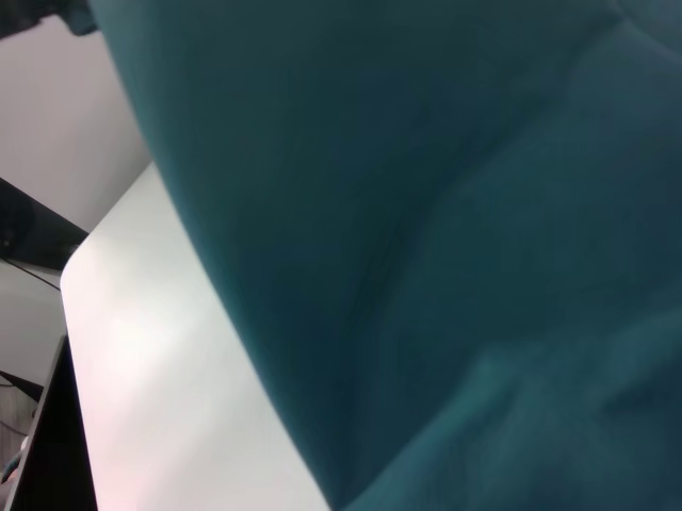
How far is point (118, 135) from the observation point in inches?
25.21

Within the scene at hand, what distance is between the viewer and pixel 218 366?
0.387 meters

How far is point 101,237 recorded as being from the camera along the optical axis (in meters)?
0.613

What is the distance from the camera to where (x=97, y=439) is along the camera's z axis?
0.430 meters

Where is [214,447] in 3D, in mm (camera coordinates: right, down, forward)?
(-72, 103, 350)

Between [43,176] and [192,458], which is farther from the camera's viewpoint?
[43,176]

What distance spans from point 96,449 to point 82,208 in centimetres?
31.2

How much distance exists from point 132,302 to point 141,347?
0.189ft

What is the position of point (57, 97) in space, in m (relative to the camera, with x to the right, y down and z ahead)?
(-0.268, -0.148, 0.602)

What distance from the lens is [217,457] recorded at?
34.4cm

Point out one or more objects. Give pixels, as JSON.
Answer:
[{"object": "blue shirt", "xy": [427, 213]}]

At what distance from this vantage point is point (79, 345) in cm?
52.2

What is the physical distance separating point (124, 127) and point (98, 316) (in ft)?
0.685

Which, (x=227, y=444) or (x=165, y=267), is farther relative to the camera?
(x=165, y=267)

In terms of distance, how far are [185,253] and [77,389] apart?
12.8 centimetres

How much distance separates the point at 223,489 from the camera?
1.078ft

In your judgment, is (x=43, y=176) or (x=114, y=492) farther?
(x=43, y=176)

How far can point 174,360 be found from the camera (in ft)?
1.385
